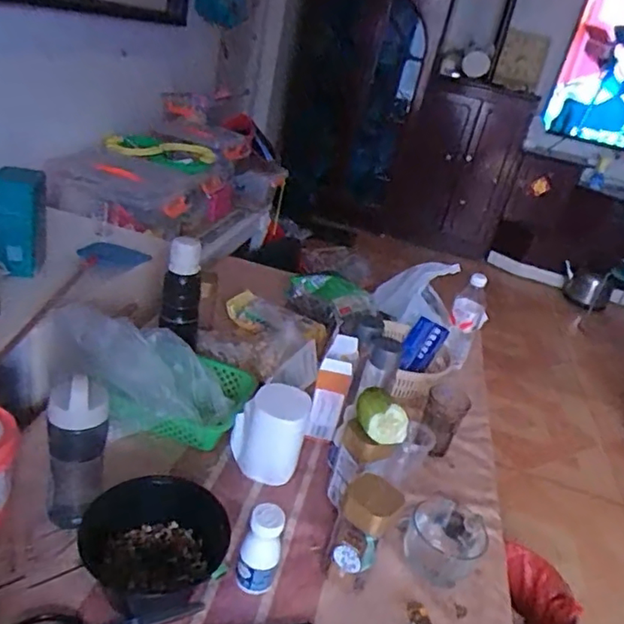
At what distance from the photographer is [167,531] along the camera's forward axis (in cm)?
70.3

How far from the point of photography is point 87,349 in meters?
0.868

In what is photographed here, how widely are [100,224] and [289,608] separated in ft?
3.280

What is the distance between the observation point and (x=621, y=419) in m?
2.072

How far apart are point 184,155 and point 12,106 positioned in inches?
20.03

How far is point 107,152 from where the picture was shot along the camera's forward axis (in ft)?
4.927

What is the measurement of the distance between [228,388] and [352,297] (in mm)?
446

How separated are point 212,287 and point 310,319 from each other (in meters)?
0.266

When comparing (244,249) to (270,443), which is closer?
(270,443)

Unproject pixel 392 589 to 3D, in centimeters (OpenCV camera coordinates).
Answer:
(10.4, 35.9, 73.0)

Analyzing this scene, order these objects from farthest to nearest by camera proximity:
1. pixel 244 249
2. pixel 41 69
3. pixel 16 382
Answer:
pixel 244 249, pixel 41 69, pixel 16 382

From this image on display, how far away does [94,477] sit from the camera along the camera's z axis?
2.269 ft

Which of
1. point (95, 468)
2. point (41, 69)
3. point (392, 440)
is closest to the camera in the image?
point (95, 468)

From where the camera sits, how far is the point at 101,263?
111.1 cm

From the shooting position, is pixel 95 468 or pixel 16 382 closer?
pixel 95 468

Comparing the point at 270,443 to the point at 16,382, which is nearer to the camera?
the point at 270,443

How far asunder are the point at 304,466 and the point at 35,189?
67.6 centimetres

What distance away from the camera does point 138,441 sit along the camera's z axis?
86.6 cm

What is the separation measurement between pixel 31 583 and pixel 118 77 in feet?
4.582

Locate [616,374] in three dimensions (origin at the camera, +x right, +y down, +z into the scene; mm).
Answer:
(1327, 270, 2459)

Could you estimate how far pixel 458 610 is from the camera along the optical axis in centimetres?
72.3

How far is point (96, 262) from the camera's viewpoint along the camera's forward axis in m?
1.108

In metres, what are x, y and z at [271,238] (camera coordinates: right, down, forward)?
(-0.162, -0.290, 2.213)
